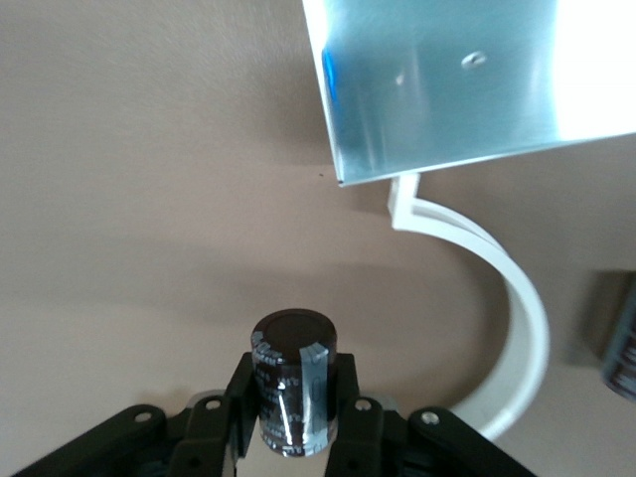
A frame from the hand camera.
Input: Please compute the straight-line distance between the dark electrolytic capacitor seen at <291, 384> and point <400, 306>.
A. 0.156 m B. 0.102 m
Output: B. 0.102 m
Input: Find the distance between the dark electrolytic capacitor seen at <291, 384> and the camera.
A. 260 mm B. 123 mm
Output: B. 123 mm
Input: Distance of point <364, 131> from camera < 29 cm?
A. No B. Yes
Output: B. Yes
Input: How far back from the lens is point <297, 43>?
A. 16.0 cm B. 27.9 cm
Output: A. 16.0 cm
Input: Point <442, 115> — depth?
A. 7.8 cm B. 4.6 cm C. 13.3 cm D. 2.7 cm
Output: C. 13.3 cm
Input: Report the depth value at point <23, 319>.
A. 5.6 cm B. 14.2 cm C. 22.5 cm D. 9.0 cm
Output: C. 22.5 cm
